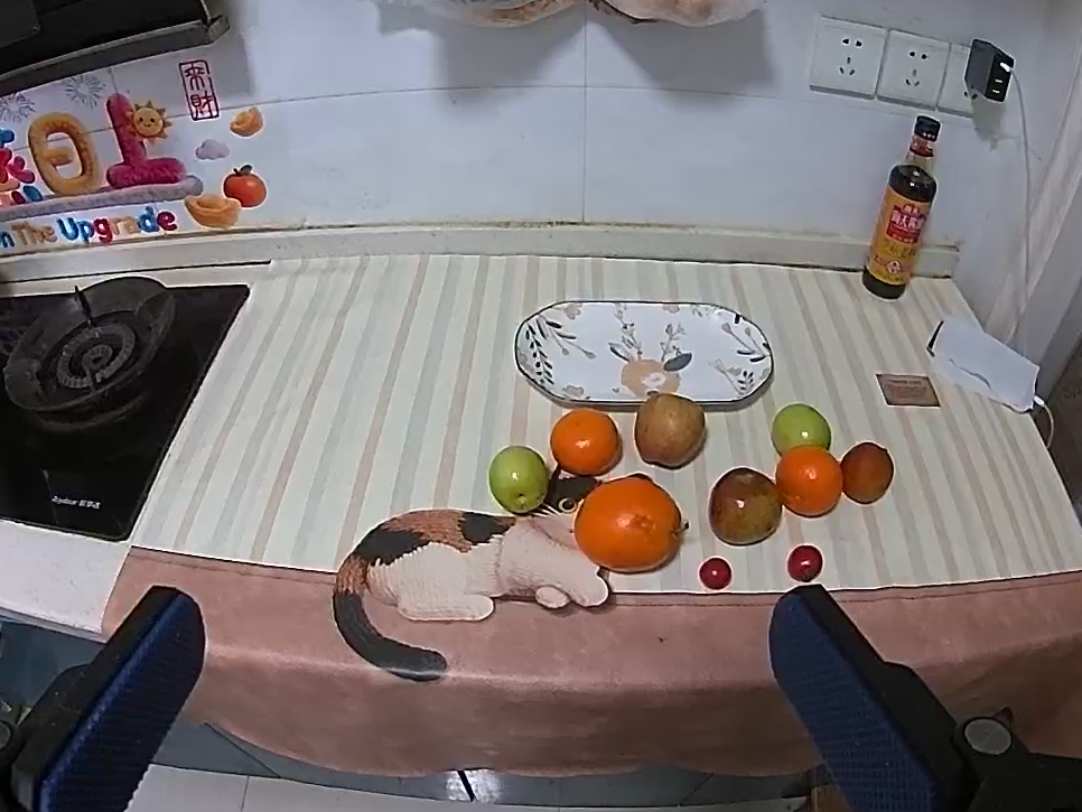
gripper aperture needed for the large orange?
roughly 8.3cm
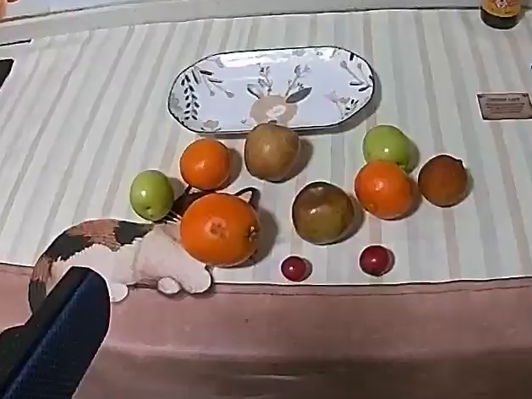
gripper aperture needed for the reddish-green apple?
roughly 6.8cm
